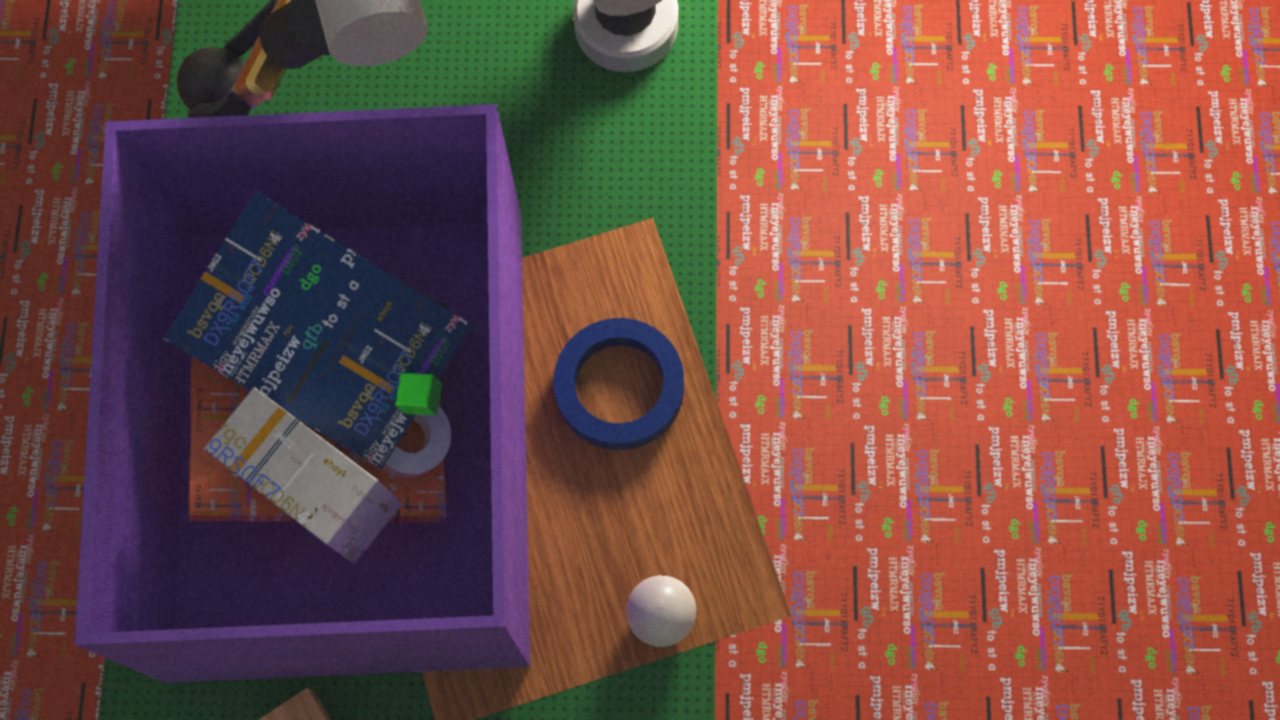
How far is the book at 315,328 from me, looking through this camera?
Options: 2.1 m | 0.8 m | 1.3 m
1.3 m
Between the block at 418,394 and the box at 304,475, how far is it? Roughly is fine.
0.1 m
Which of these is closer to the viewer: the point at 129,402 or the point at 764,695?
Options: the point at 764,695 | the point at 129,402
the point at 129,402
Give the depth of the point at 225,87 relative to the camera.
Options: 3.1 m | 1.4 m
1.4 m
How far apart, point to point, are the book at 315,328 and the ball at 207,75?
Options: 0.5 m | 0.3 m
0.3 m
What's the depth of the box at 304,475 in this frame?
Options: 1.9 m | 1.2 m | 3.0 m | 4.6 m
1.2 m
